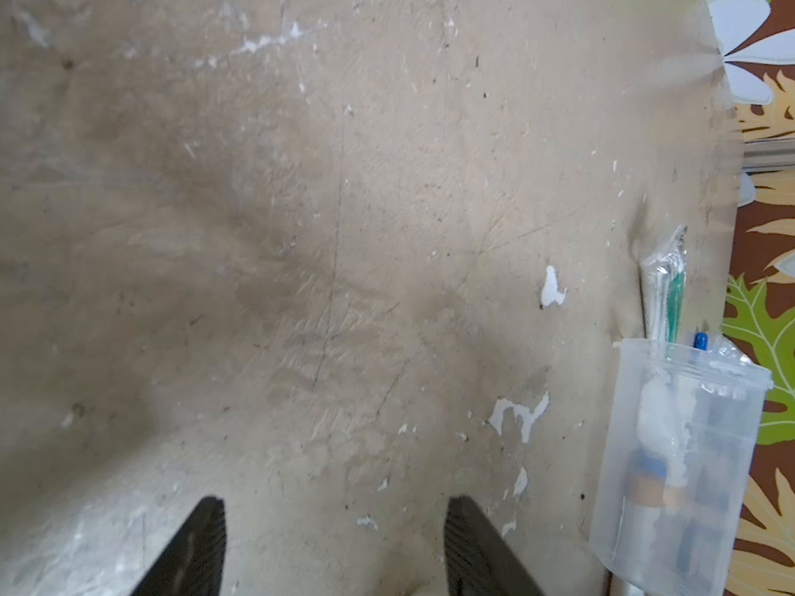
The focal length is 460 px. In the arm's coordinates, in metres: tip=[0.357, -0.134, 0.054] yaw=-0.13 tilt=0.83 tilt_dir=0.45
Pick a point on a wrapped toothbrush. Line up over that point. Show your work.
Wrapped toothbrush: at (666, 288)
Going straight down, the gripper lands at: (241, 457)
Error right in the image ≈ 0.340 m
Error up in the image ≈ 0.022 m
Image right, in the arm's axes = (cos(yaw), sin(yaw)) = (cos(-0.13), sin(-0.13)) = (0.992, -0.130)
Image up, in the arm's axes = (-sin(yaw), cos(yaw)) = (0.130, 0.992)
Move = error right · image right + error up · image up = 0.340 · (0.992, -0.130) + 0.022 · (0.130, 0.992) = (0.340, -0.022) m
Goal = tip + move = (0.357, -0.134) + (0.340, -0.022) = (0.697, -0.156) m
Length of the move = √(0.340² + (-0.022)²) = 0.341 m
Lined up already (within 0.02 m)? 0.341 ≥ 0.02, so no
